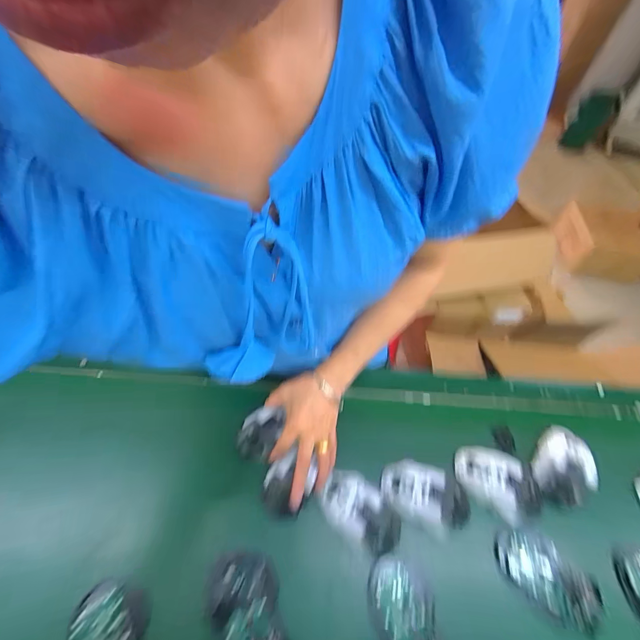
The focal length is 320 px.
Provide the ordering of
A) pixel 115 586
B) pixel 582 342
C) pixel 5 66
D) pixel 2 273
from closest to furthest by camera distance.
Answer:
1. pixel 5 66
2. pixel 2 273
3. pixel 115 586
4. pixel 582 342

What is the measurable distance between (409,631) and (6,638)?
0.43 metres

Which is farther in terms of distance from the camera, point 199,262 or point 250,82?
point 199,262

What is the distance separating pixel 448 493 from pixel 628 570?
0.23m

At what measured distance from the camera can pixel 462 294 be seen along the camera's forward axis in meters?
1.19

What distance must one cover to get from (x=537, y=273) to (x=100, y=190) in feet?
4.58

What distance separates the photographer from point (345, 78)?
0.537ft

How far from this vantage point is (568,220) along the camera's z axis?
5.978 feet

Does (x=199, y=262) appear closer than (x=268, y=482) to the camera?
Yes

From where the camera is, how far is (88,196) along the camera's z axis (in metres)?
0.15

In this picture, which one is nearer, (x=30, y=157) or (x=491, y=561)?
(x=30, y=157)

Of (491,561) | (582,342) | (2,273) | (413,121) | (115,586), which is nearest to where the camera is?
(2,273)

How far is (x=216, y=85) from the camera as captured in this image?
0.15m

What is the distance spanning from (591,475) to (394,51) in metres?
0.56

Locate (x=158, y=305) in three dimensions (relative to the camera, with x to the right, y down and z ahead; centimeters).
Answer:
(-10.3, -1.0, 20.5)

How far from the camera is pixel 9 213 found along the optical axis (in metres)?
0.14

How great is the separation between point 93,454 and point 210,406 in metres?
0.18

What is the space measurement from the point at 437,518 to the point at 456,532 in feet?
0.11

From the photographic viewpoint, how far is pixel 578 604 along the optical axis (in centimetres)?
37.1

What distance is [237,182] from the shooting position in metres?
0.18

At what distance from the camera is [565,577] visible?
0.39 metres

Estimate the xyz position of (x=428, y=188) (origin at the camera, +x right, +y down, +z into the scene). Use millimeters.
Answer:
(75, -91, 222)

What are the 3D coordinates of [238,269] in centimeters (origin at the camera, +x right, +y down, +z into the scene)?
(-5.3, -3.3, 20.8)
